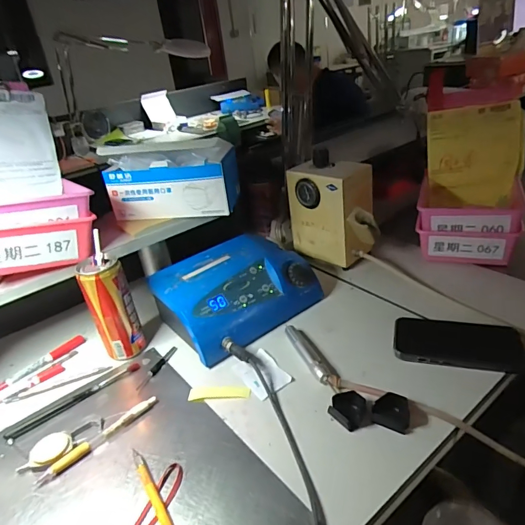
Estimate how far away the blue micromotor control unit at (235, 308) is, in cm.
63.0
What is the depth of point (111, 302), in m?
0.538
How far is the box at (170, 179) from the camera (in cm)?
65.5
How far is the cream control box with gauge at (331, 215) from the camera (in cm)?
72.3
